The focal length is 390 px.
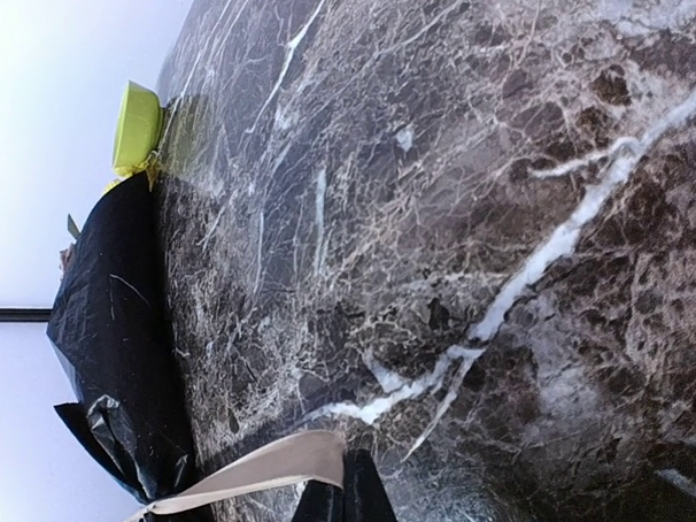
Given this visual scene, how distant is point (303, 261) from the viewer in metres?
0.162

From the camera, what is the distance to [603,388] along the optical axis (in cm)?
7.0

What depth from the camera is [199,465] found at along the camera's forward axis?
285 mm

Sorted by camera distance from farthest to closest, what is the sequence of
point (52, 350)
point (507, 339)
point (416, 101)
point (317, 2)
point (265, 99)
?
point (52, 350) → point (265, 99) → point (317, 2) → point (416, 101) → point (507, 339)

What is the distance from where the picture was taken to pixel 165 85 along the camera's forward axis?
0.441 metres

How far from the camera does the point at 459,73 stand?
0.337 ft

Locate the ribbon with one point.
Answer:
(256, 469)

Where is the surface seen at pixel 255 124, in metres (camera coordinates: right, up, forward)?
(-0.051, 0.076, 0.206)

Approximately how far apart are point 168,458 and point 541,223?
30.4 centimetres

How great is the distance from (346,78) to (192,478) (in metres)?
0.313

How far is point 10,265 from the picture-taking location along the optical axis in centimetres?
67.8

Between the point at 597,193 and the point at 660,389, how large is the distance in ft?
0.145

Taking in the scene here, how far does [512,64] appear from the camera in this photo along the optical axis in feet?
0.293

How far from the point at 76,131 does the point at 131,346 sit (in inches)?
17.35

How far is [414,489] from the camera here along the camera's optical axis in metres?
0.111

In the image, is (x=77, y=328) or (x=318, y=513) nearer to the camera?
(x=318, y=513)

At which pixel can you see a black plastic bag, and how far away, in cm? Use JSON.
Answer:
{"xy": [118, 322], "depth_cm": 28.6}

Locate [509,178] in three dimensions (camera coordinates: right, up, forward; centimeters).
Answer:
(4.0, 2.1, 9.2)

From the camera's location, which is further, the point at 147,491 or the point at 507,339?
the point at 147,491
